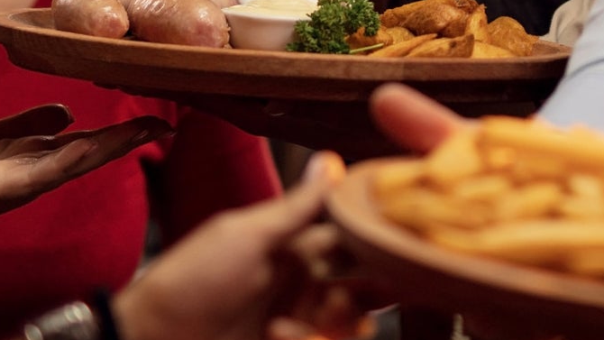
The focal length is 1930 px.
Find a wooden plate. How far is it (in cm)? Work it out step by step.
Pixel: (279, 79)
Edge pixels: (9, 56), (541, 99)
Apparent size = sqrt((541 - 9)^2 + (99 - 56)^2) = 534 px
True size: about 28.7 cm
Distance = focal length * true size / apparent size = 1930 * 28.7 / 534 = 103.7 cm
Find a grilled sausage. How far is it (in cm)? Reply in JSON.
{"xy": [99, 2], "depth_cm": 112.0}
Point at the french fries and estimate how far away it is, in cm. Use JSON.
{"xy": [576, 190], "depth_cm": 78.4}
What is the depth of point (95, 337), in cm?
87.5
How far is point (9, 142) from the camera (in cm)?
125.2
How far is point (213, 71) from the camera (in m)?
1.004
